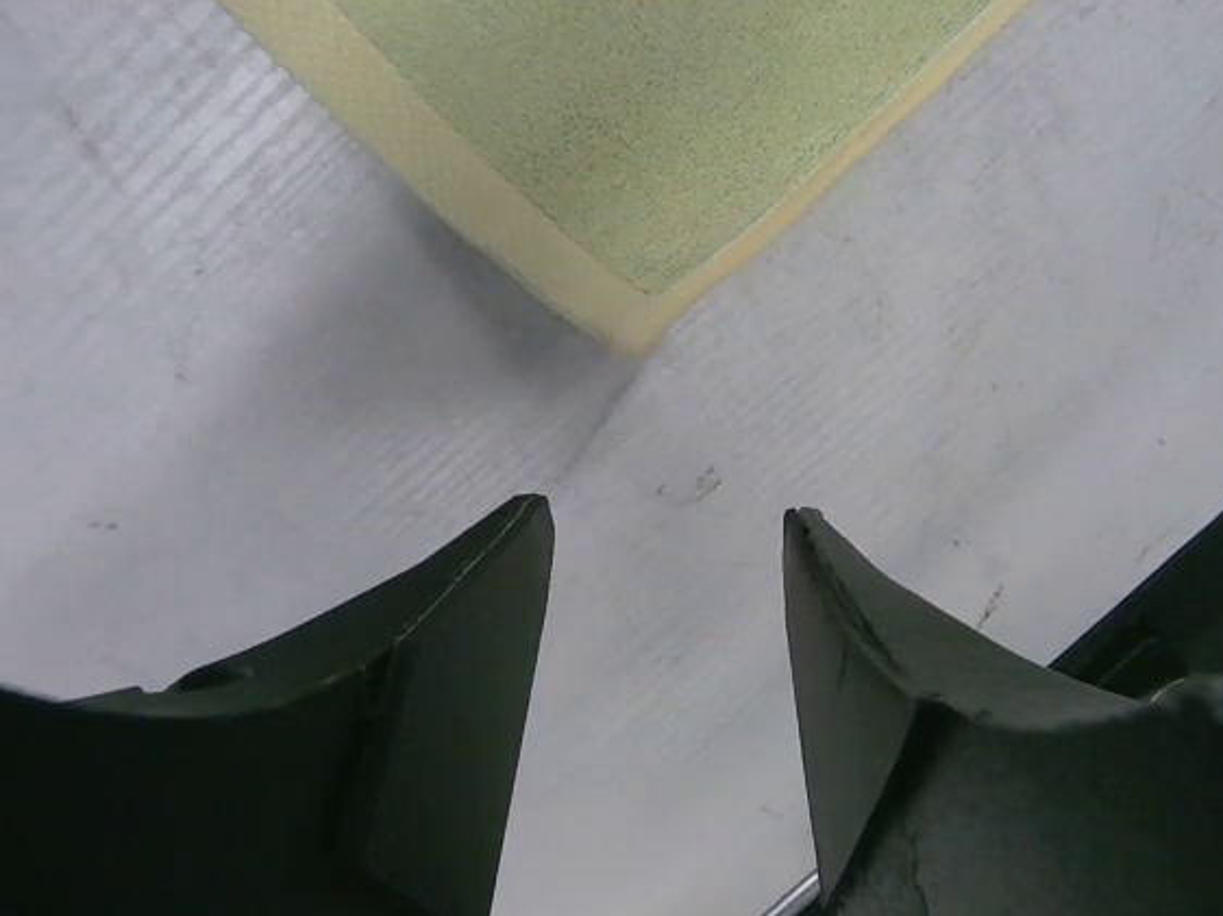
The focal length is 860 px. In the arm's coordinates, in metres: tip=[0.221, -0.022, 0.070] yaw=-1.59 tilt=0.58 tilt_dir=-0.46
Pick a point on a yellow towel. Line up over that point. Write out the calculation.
Yellow towel: at (616, 83)
Where the gripper would land: (605, 408)
Error right in the image ≈ 0.005 m
Error up in the image ≈ 0.072 m
Image right, in the arm's axes = (cos(yaw), sin(yaw)) = (cos(-1.59), sin(-1.59)) = (-0.019, -1.000)
Image up, in the arm's axes = (-sin(yaw), cos(yaw)) = (1.000, -0.019)
Move = error right * image right + error up * image up = 0.005 * (-0.019, -1.000) + 0.072 * (1.000, -0.019) = (0.072, -0.006) m
New position = tip + move = (0.221, -0.022) + (0.072, -0.006) = (0.293, -0.028) m
Length of the move = sqrt(0.072^2 + (-0.006)^2) = 0.072 m
Already lined up (within 0.02 m)? 0.072 >= 0.02, so no
